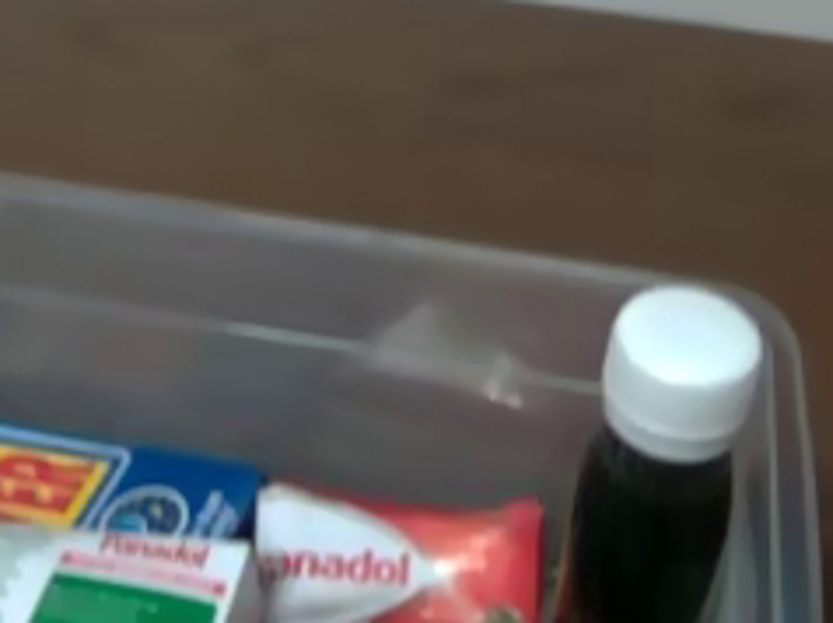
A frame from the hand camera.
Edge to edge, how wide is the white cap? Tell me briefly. To grasp the white cap, the gripper must open about 0.027 m.
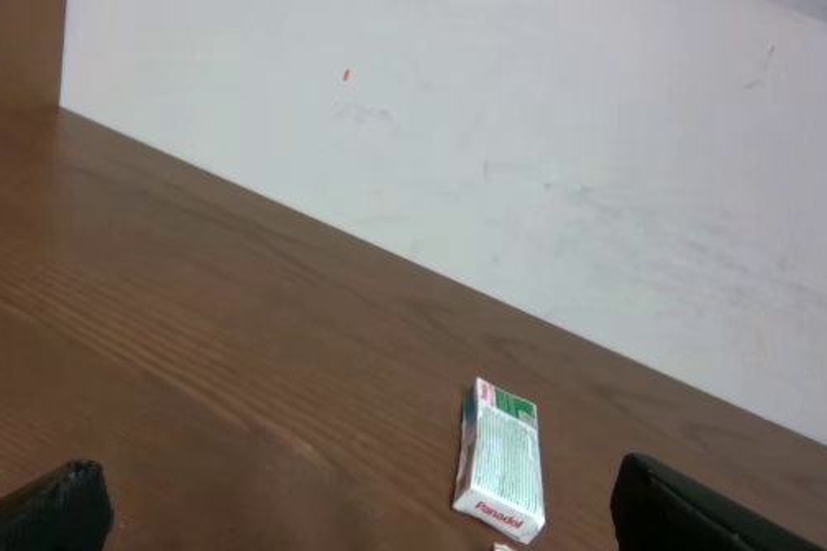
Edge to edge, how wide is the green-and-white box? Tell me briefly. To grasp the green-and-white box, the gripper must open about 0.052 m.
